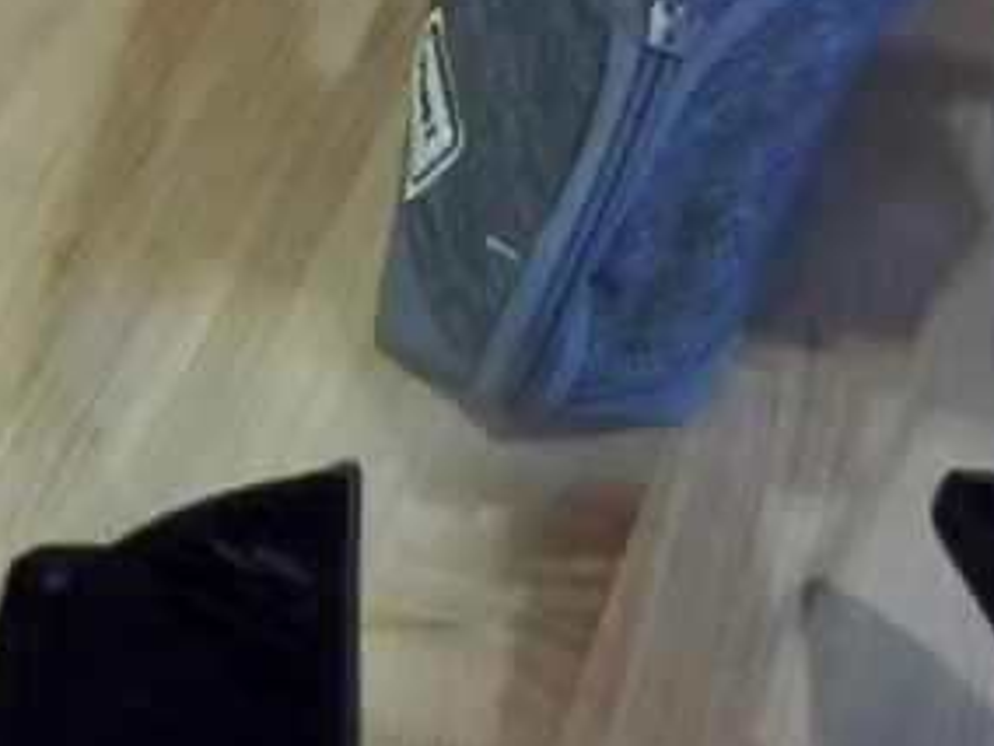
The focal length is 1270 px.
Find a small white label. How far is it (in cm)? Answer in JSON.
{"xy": [439, 141], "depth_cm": 26.5}
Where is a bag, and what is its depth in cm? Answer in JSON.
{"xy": [642, 47], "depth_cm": 22.4}
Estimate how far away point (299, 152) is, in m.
0.319
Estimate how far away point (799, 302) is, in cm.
29.9
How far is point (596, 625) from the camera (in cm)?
26.5
